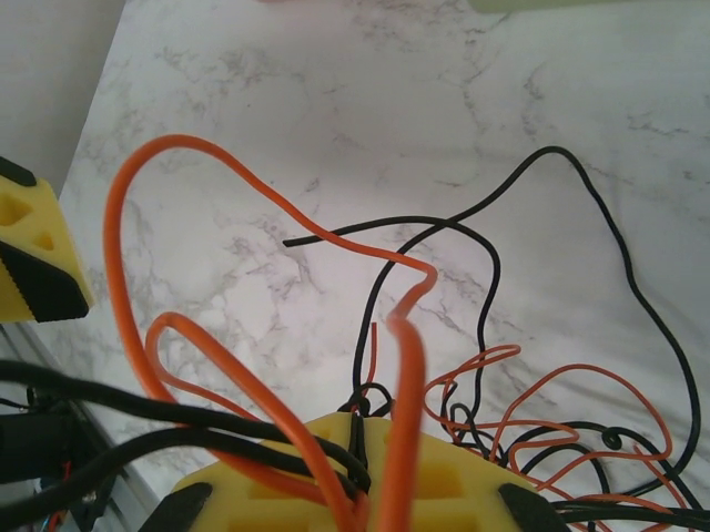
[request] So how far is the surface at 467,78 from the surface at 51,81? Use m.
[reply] The distance is about 0.618 metres.
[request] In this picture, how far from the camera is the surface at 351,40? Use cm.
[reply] It's roughly 31.3 centimetres from the lens.
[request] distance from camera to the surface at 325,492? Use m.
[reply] About 0.061 metres.
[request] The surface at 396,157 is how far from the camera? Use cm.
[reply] It's 27.0 centimetres away.
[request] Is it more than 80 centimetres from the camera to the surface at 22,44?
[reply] No
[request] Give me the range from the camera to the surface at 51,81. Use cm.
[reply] It's 60.2 centimetres away.
